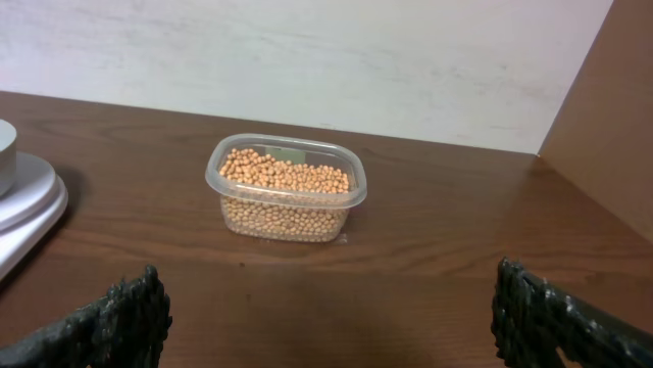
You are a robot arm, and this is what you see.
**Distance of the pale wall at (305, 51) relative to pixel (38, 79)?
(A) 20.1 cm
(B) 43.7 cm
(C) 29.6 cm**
(B)

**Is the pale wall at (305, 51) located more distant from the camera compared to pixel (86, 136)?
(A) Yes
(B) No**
(A)

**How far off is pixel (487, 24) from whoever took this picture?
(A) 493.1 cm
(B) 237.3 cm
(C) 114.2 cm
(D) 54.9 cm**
(D)

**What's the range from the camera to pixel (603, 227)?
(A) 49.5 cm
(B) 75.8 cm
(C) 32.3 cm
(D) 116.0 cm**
(A)

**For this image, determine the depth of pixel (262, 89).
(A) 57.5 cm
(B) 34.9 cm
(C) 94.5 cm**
(A)

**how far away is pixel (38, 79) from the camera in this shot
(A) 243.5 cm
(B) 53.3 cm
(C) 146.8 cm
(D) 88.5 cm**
(B)

